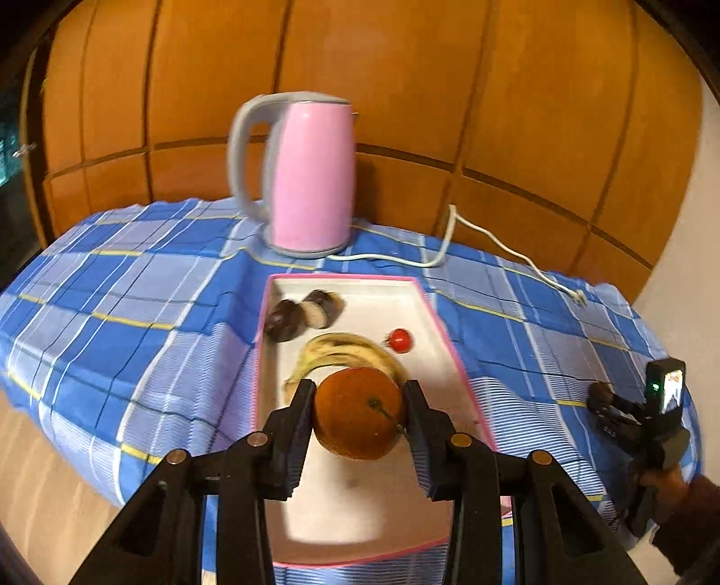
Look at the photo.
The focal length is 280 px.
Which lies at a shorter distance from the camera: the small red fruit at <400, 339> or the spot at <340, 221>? small red fruit at <400, 339>
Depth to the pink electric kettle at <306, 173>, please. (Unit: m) 0.328
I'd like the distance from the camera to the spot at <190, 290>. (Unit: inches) 12.9
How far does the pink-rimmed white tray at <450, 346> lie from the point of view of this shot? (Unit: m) 0.277
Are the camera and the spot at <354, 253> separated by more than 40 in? no
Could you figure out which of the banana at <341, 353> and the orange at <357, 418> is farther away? banana
